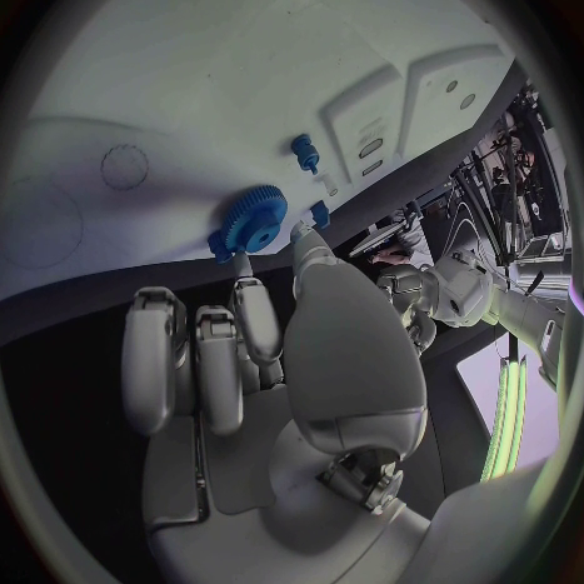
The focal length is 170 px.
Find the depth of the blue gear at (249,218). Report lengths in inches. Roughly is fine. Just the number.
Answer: 5
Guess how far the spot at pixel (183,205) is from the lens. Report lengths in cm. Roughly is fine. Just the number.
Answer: 9
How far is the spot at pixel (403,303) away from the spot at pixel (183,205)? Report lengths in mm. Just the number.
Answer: 286
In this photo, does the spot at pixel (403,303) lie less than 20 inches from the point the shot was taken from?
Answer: yes
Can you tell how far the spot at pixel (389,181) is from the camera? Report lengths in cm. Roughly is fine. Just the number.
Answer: 23
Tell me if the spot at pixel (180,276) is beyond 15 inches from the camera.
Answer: no
